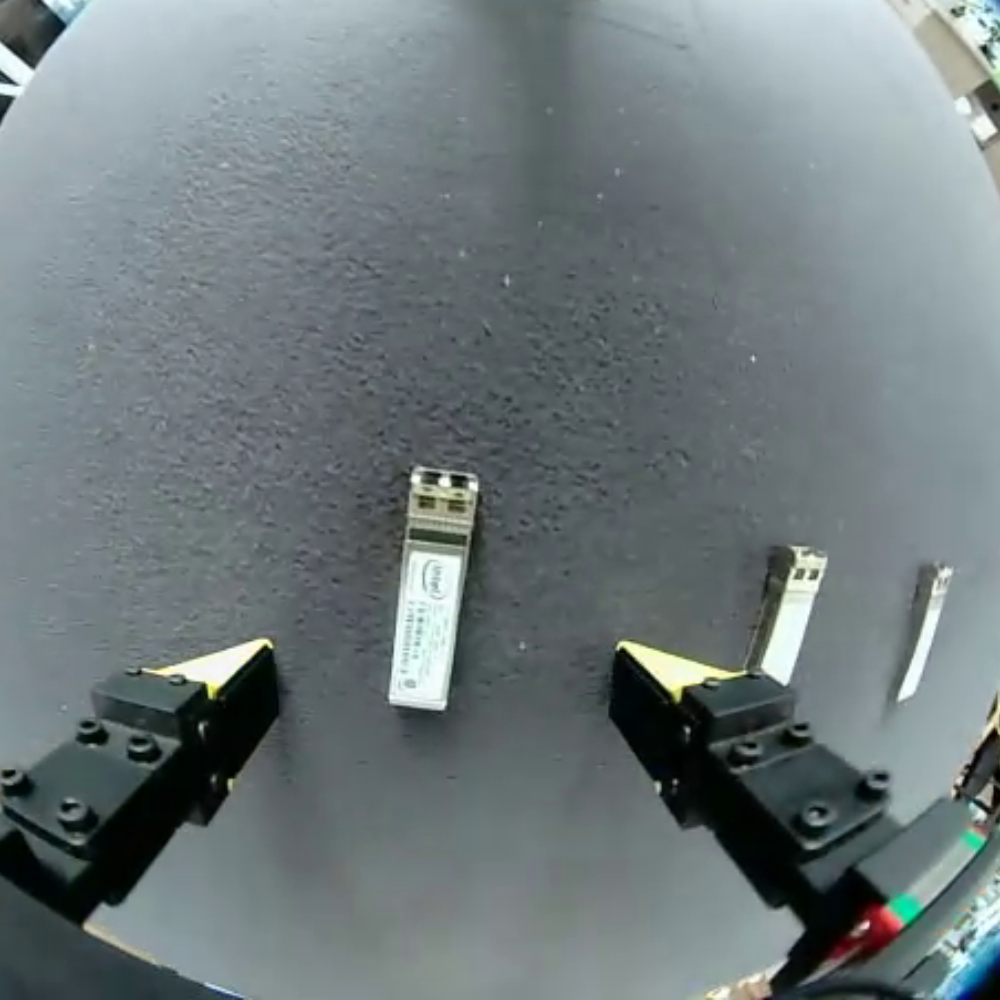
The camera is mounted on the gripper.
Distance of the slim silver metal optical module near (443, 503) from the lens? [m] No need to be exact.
Around 0.10 meters

